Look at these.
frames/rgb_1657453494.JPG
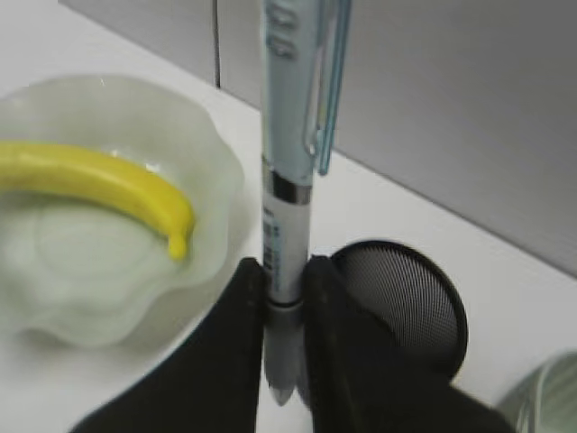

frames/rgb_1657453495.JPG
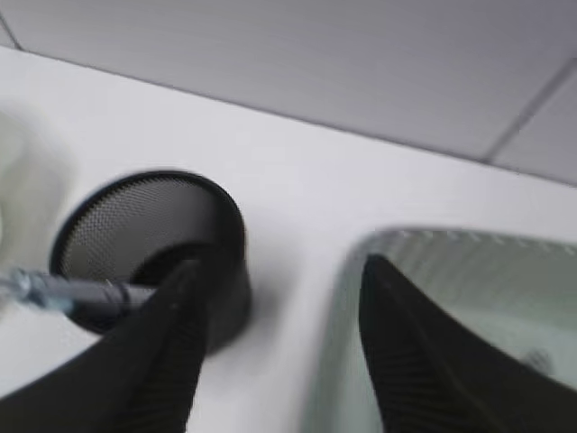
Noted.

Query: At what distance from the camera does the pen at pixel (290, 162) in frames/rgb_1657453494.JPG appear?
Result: 0.092 m
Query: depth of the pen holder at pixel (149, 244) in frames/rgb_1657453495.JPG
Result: 0.259 m
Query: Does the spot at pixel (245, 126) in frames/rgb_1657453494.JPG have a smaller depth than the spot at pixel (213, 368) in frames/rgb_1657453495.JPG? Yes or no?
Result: No
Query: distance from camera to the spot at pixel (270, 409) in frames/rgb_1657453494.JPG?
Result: 0.285 m
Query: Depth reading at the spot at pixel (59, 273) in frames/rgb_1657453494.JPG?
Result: 0.317 m
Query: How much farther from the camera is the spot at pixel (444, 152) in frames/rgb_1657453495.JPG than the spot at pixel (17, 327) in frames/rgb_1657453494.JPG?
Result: 0.068 m
